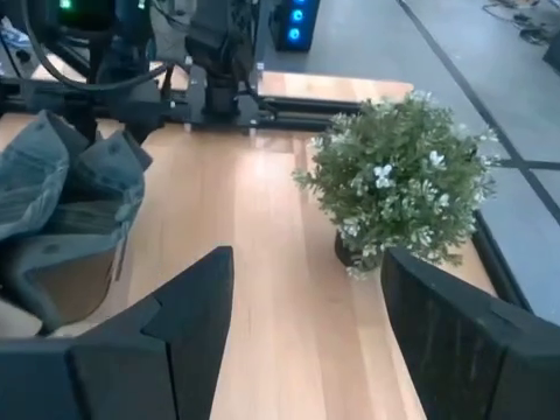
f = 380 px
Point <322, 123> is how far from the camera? 67.1cm.
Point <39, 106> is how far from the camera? 36.5cm.
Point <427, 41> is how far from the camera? 314.4cm.
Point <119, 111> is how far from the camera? 41.3cm.
